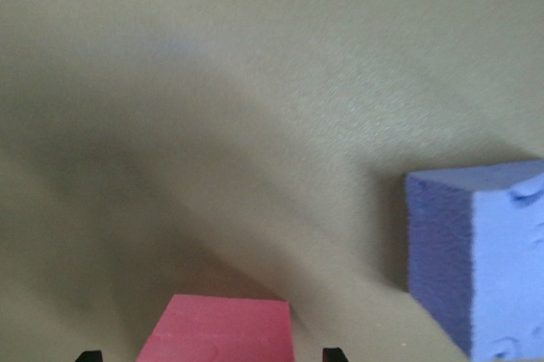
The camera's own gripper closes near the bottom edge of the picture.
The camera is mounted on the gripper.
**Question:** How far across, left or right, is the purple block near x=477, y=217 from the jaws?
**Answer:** 8.4 cm right to line up with the purple block near x=477, y=217.

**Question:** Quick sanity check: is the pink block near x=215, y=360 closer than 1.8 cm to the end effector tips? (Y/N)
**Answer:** N

